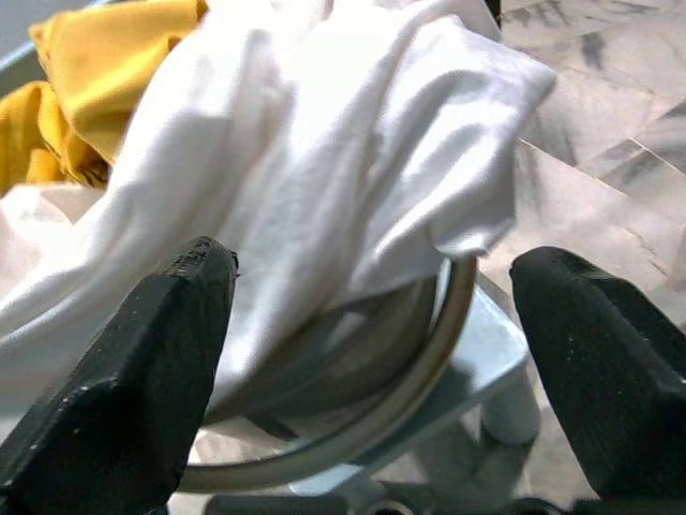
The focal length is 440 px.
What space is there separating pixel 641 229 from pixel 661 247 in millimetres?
46

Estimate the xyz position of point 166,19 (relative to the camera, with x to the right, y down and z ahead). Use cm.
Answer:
(-8.1, -10.7, 20.1)

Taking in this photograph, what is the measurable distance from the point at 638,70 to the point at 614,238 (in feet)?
1.526

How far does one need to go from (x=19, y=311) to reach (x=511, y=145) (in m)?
0.188

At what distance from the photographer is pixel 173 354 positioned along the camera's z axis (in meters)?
0.067

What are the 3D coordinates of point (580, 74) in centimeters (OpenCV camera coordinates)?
(55.2, -41.3, 100.8)

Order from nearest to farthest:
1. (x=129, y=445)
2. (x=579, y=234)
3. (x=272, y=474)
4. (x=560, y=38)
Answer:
(x=129, y=445)
(x=272, y=474)
(x=579, y=234)
(x=560, y=38)

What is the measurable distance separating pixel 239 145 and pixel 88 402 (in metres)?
0.110

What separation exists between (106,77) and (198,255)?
5.97 inches

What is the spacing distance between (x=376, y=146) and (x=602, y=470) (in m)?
0.121

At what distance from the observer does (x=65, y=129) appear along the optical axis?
0.764ft

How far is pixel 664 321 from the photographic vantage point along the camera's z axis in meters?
0.067

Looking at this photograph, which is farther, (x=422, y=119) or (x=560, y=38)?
(x=560, y=38)

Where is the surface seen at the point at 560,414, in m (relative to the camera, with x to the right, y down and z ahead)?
(0.042, 0.031, 0.083)

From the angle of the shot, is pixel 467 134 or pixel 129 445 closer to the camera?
pixel 129 445

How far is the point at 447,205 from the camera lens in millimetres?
163

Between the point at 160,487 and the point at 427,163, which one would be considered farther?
the point at 427,163

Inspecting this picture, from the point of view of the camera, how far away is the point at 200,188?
151 millimetres

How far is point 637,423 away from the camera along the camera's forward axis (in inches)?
2.46

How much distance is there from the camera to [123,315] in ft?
0.224

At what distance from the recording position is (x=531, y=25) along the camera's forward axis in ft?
3.833

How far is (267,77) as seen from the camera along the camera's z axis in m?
0.156

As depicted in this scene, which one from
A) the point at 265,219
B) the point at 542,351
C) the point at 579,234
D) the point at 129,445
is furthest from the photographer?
the point at 579,234
